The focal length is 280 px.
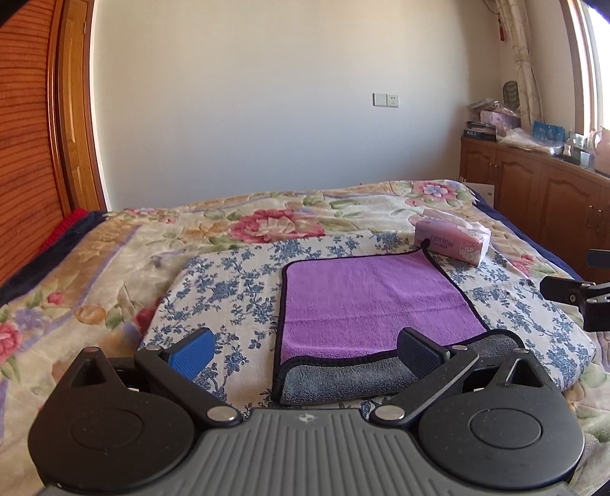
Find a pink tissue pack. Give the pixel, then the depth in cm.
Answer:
(452, 241), 51.6 cm

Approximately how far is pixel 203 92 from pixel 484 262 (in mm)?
1677

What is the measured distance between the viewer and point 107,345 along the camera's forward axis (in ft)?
1.18

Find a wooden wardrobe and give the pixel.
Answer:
(27, 153)

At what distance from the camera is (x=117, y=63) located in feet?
3.84

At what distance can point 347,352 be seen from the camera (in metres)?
0.31

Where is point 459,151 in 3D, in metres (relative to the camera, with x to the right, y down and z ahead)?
(1.075, -0.797, 1.688)

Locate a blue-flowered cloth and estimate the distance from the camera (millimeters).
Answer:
(229, 294), 456 millimeters

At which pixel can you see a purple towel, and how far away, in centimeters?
[374, 301], 40.9 centimeters

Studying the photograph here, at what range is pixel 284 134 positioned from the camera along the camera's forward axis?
5.176 feet

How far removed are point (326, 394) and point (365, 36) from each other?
1882 millimetres

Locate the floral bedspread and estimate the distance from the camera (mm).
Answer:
(114,267), 557 mm

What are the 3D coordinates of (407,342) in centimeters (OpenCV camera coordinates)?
(4.7, 3.7, 12.5)

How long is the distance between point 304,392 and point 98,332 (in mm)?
384

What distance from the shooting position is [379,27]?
126.8 cm

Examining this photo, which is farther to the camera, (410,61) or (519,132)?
(410,61)

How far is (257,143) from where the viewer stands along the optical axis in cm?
158.8

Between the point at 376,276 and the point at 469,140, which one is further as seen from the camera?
the point at 469,140

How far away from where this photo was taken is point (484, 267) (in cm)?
49.3

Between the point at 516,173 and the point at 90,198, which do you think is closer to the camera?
the point at 516,173

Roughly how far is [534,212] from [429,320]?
1288 millimetres

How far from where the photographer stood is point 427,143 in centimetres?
165.7
